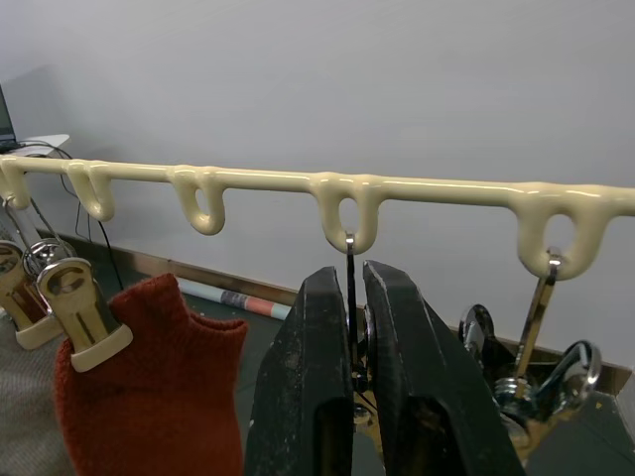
Input: Determine whether the spot at <328, 197> is located at a distance greater than 0.2 metres from the camera. Return a boolean.
Output: false
Input: Distance of the spot at <398, 339> from the lens? Reply in plain English.
Output: The range from the camera to the spot at <398, 339> is 0.067 metres.
Input: Depth reading at the spot at <419, 196>? Reply in plain English.
Output: In this image, the depth of the spot at <419, 196> is roughly 0.104 metres.
Input: what is distance of the spot at <581, 260> to the camera
Reply in plain English.
Output: The estimated depth of the spot at <581, 260> from the camera is 0.100 metres.
Input: Give me the range from the camera to the spot at <264, 396>. Reply in plain English.
Output: The spot at <264, 396> is at a depth of 0.062 metres.
Input: Could you tell me how far apart the spot at <581, 260> and the spot at <419, 196> really are? Reply in plain English.
Output: From the spot at <581, 260> to the spot at <419, 196> it is 0.046 metres.
Input: depth from camera for the spot at <150, 341>
Reply in plain English.
Output: The camera depth at the spot at <150, 341> is 0.122 metres.
Input: Checking: how far is the spot at <73, 399> from my camera right now? Reply in plain English.
Output: In camera coordinates, the spot at <73, 399> has a depth of 0.110 metres.
